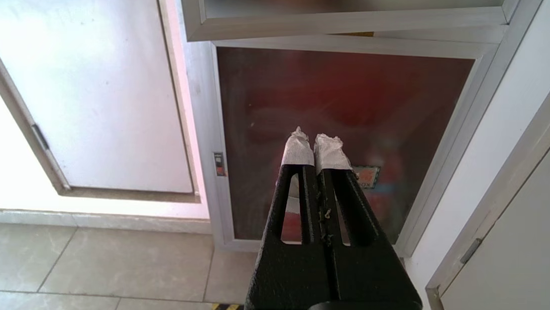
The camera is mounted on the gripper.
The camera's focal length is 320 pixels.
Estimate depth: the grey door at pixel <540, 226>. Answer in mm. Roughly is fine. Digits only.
579
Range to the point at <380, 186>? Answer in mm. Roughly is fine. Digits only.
913
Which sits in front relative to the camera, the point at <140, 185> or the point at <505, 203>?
point at <505, 203>
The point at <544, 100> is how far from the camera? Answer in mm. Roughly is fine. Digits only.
544
